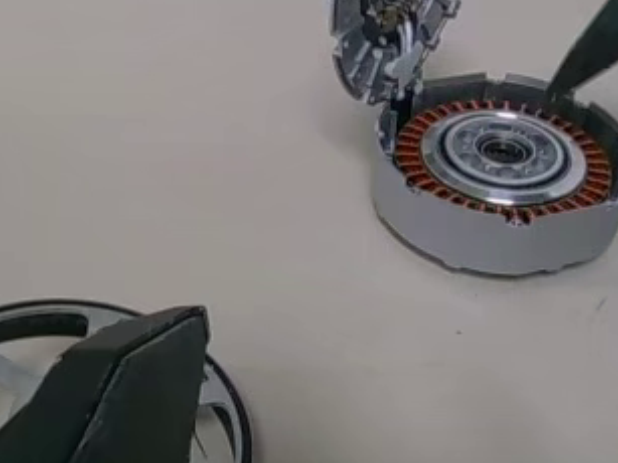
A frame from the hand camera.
How far into the scene is the spot at (256, 321), counting from the camera in mm? A rough figure will do. Write numbers in words.
Two hundred twenty millimetres.
What's the distance from my viewpoint to the spot at (45, 286) in mm? A rough figure will do. Write numbers in words.
Two hundred twenty-seven millimetres.
Measure how far the spot at (194, 349) and the spot at (23, 296) are from each other. I need it in mm. A rough figure will do. Write numbers in words.
One hundred thirty-eight millimetres.
How far back from the lens is the spot at (23, 296) in mm? A rough figure will do. Write numbers in words.
Two hundred twenty-three millimetres.
What's the camera's distance to the spot at (379, 276) in mm? A rough figure will do. Write numbers in words.
Two hundred thirty-five millimetres.
